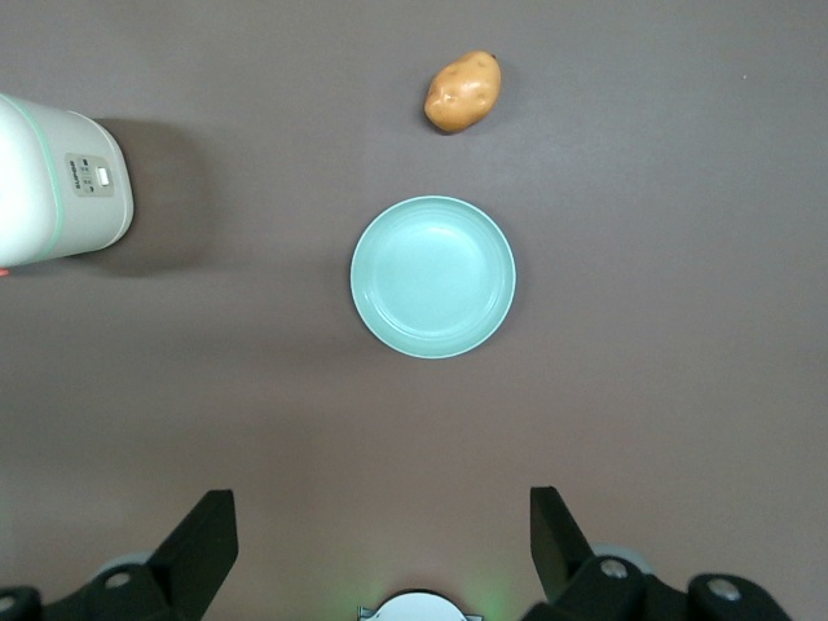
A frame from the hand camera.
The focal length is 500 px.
If a slot were cut just big enough for the brown potato at (463, 91) to pass through lying flat, could the mint-green plate at (432, 265) also pass through it?
a: yes
b: no
=> b
Suppose you set the mint-green plate at (432, 265) and the brown potato at (463, 91) one over the other. Which one could fully conceal the other beneath it, the brown potato at (463, 91) or the mint-green plate at (432, 265)?
a: the mint-green plate
b: the brown potato
=> a
